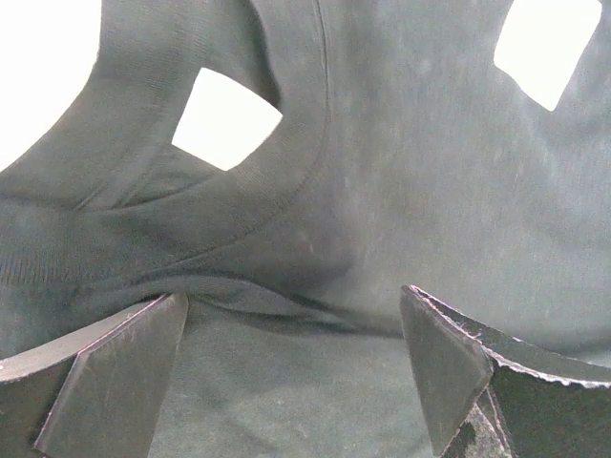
If a grasp were aimed at the exact centre of this view, on which side of the large black cloth t-shirt @ (x=410, y=167) would the gripper close, right or left?
(A) left (B) right
Answer: A
Hit the large black cloth t-shirt @ (x=410, y=167) sideways toward the nearest side edge of the frame. Which way is that, left or right?
(A) right (B) left
Answer: A
